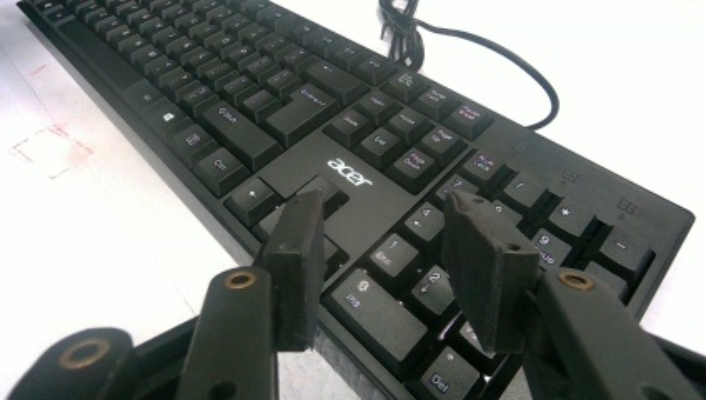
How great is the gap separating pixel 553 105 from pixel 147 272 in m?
0.19

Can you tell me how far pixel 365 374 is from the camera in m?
0.11

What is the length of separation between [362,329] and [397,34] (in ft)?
0.67

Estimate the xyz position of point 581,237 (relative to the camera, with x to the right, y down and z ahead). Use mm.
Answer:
(84, 13, 130)

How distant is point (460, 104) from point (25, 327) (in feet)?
0.67

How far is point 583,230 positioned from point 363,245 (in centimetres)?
8.0

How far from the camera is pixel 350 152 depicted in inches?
6.44

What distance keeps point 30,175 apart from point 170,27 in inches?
4.79

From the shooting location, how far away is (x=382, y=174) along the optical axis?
0.509ft

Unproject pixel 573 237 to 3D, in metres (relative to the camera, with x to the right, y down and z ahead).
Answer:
(0.080, 0.013, 0.130)

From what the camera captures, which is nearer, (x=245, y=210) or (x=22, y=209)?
(x=245, y=210)

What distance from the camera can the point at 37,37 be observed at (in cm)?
27.2

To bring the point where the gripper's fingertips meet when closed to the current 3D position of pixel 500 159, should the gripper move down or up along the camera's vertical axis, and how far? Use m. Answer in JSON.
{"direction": "up", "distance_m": 0.026}

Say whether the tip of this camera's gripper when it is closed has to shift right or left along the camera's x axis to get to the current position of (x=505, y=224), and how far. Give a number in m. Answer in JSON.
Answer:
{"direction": "right", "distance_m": 0.025}

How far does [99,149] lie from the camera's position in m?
0.20

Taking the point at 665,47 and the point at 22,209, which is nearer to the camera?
the point at 22,209

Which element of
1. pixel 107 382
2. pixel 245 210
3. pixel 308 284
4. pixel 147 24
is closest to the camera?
pixel 107 382

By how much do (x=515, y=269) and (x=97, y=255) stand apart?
16.7 cm

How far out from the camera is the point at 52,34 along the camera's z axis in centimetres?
24.6

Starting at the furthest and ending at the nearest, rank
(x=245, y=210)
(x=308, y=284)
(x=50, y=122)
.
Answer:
(x=50, y=122) > (x=245, y=210) > (x=308, y=284)

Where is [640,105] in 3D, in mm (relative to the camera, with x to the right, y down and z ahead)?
(166, -55, 207)

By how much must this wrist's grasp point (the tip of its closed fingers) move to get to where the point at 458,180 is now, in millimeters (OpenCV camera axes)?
(35, -16, 36)

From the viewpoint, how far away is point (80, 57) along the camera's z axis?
0.741ft

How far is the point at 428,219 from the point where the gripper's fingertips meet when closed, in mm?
33

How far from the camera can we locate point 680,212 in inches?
5.40

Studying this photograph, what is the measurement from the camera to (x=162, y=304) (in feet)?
0.47

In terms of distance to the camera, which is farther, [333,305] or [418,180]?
[418,180]
